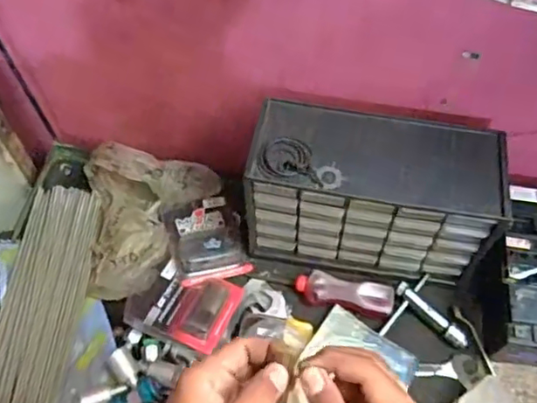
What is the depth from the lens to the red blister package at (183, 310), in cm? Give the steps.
Edges: (126, 299), (225, 335)
Actual size across the view ≈ 13.5 cm
Apparent size = √((225 − 126)² + (335 − 299)²) = 105 px
Focal length ≈ 560 px
Distance = focal length × actual size ÷ apparent size = 560 × 13.5 ÷ 105 = 72.0 cm
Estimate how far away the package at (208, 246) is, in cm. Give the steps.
Edges: (206, 198), (223, 278)
Actual size across the view ≈ 11.4 cm
Apparent size = √((223 − 206)² + (278 − 198)²) = 82 px
Distance = focal length × actual size ÷ apparent size = 560 × 11.4 ÷ 82 = 77.9 cm
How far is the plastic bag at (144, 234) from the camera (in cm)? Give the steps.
Edges: (112, 141), (112, 300)
Actual size across the view ≈ 21.9 cm
Apparent size = 300 − 141 = 159 px
Distance = focal length × actual size ÷ apparent size = 560 × 21.9 ÷ 159 = 77.1 cm
